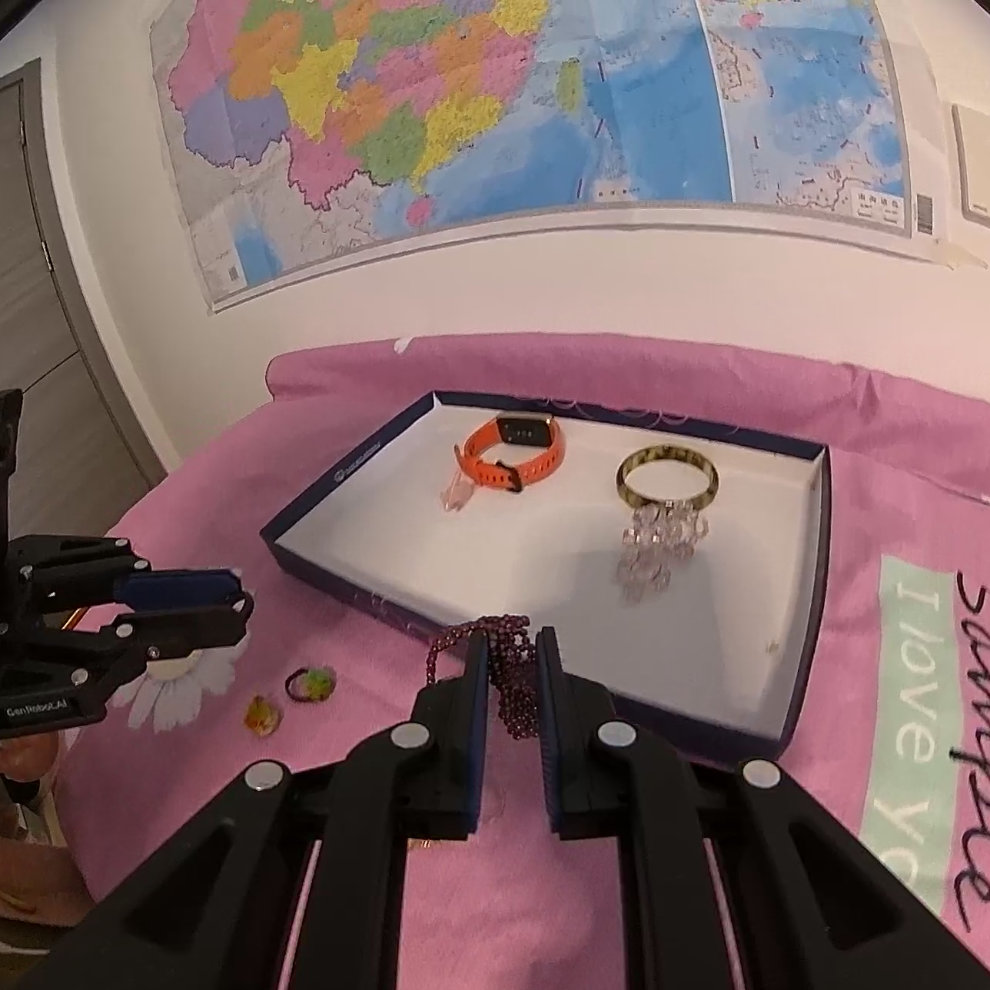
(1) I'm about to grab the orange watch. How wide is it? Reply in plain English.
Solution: For the orange watch, the width is 0.070 m.
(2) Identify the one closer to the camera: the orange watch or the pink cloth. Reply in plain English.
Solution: Looking at the orange watch and the pink cloth, the camera sits closer to the pink cloth.
